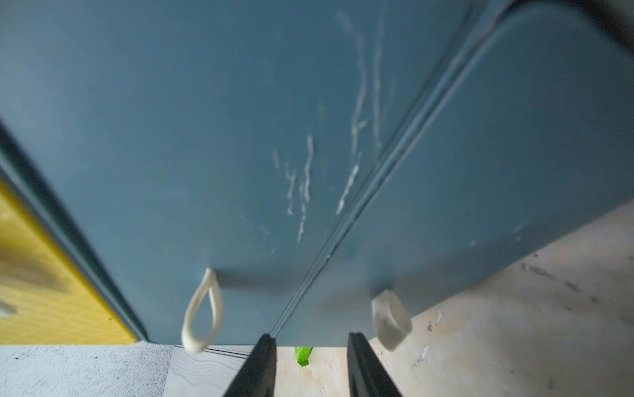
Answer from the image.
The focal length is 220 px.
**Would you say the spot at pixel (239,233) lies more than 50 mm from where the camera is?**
Yes.

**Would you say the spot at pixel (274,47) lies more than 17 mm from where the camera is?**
Yes.

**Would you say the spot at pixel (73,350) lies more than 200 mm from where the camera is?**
Yes.

